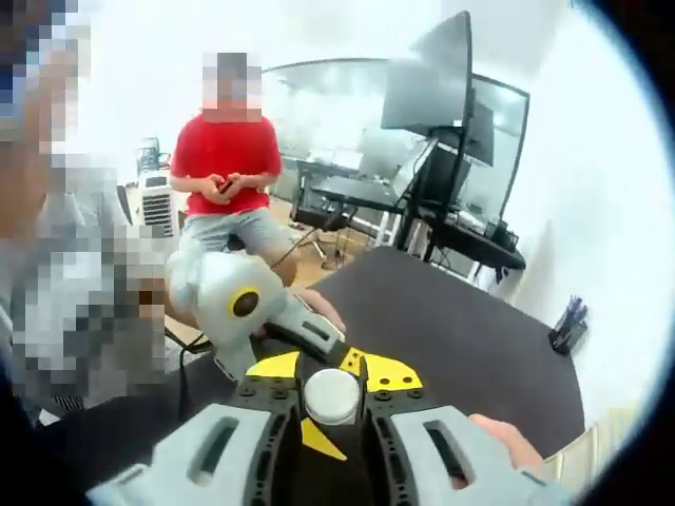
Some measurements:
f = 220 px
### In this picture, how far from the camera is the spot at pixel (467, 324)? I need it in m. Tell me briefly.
0.378 metres, roughly.

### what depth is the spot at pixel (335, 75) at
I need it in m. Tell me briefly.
Approximately 2.337 metres.

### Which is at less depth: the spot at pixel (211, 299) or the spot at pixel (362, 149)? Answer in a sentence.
That would be the spot at pixel (211, 299).

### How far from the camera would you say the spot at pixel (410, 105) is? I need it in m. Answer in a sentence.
The depth is 0.598 metres.

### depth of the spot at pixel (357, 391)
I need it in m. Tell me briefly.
Approximately 0.089 metres.

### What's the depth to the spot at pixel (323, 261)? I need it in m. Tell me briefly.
About 1.982 metres.

